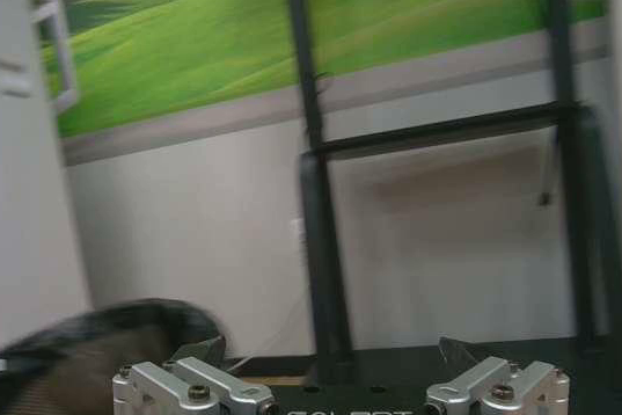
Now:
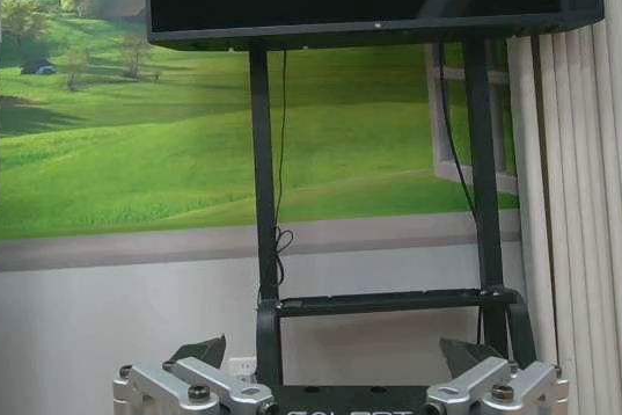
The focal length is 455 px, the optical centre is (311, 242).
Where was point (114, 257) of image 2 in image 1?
[178, 136]
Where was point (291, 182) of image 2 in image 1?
[336, 31]
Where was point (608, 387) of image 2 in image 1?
out of view
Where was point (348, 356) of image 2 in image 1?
[408, 210]
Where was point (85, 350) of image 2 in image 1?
[166, 224]
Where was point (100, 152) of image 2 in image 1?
[152, 34]
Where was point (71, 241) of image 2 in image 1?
[140, 125]
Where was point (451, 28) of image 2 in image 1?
out of view
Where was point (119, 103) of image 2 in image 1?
out of view
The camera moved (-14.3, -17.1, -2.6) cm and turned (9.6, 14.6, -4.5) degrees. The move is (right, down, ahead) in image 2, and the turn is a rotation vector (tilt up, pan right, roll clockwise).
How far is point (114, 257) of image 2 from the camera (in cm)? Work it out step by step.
In image 1: (178, 136)
Lens distortion: small
Without the rotation = (178, 136) rotated by (-9.6, -14.6, 4.5) degrees = (52, 191)
Shift in y = 191 - 257 = -66 px
Pixels from centre = 191 - 242 = -51 px
Depth = (focal length × move down - pixels from centre × move ahead) / shift = (455 × (-17.1) - (-51) × (-2.6)) / (-66) = (-7780.5 - 132.6) / (-66) = -7913.1 / (-66) = 119.9 cm
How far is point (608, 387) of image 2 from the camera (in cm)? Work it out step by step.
In image 1: out of view, so can't triangulate
Depth by eye ≈ 98.3 cm
